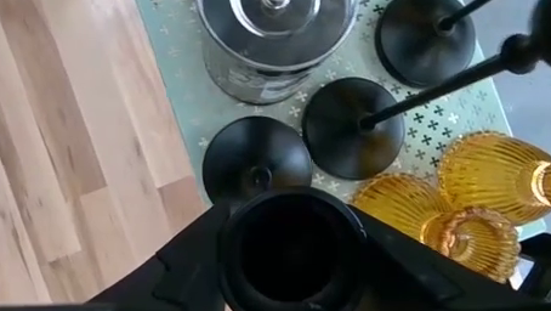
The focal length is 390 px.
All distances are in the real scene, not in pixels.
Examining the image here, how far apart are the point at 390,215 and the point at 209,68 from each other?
0.466 feet

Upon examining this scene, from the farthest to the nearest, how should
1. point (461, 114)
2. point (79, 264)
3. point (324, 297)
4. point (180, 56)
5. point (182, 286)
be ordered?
1. point (79, 264)
2. point (461, 114)
3. point (180, 56)
4. point (324, 297)
5. point (182, 286)

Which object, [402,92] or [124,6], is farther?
[124,6]

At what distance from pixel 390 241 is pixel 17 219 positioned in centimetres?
39.8

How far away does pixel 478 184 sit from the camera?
246 millimetres

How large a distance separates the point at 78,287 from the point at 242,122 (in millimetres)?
262

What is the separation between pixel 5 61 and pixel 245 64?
1.064 ft

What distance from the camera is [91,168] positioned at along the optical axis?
37.7 centimetres

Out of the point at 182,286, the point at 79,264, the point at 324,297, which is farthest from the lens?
the point at 79,264

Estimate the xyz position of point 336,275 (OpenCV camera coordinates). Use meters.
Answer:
(0.013, 0.026, 0.088)

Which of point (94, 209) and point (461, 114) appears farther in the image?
point (94, 209)

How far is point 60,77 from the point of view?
0.377 m

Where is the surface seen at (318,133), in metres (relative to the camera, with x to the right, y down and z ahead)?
(0.027, -0.015, 0.258)

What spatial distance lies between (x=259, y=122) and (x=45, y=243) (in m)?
0.272

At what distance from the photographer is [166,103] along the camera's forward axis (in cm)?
38.9

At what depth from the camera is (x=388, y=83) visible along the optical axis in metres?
0.275

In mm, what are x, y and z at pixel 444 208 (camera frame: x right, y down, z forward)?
(97, 30, 232)

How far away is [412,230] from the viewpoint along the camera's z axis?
0.719 ft

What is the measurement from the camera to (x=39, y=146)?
37.2 cm

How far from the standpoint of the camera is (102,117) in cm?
38.1

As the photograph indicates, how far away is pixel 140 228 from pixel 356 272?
1.091 feet

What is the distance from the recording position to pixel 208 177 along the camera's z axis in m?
0.236

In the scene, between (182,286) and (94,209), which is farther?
(94,209)
